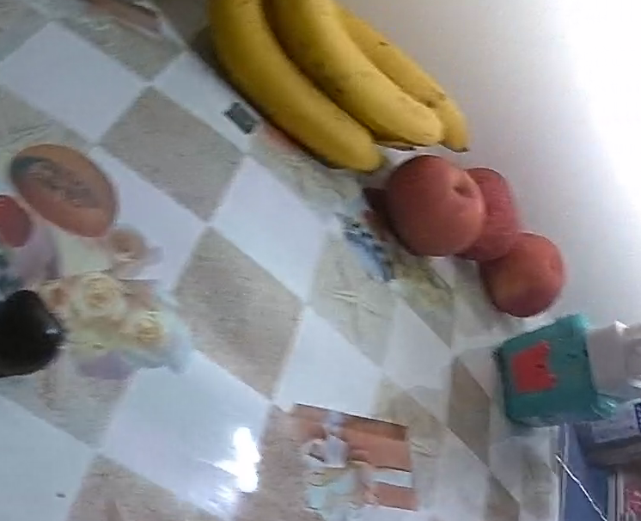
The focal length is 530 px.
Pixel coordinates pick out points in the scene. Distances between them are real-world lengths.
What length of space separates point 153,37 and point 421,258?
0.24 m

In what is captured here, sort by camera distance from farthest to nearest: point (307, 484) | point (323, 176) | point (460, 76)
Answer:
point (460, 76) → point (323, 176) → point (307, 484)

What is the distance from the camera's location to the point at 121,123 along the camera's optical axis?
9.82 inches

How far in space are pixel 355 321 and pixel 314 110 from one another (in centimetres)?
13.5

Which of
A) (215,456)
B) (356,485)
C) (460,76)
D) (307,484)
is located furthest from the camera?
(460,76)

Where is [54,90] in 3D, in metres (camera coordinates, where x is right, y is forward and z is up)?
(-0.123, 0.229, 0.091)

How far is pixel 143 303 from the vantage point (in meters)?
0.21

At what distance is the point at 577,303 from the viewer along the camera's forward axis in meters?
0.58

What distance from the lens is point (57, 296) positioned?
0.619 ft

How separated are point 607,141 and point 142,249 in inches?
17.26

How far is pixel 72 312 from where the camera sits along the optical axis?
190 mm

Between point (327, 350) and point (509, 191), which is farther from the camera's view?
point (509, 191)

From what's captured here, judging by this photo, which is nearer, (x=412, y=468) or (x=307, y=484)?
(x=307, y=484)

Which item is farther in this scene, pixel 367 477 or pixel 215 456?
pixel 367 477

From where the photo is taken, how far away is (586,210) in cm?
49.8

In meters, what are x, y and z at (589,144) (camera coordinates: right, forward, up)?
(0.259, 0.456, 0.126)

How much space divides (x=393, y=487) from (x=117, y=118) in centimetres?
24.9

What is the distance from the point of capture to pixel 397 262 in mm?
374

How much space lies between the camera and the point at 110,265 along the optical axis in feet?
0.70

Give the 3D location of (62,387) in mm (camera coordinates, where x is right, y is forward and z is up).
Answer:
(-95, 174, -45)

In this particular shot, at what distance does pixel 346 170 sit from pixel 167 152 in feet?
0.50

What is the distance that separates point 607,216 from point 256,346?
428 millimetres

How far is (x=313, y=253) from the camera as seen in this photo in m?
0.31
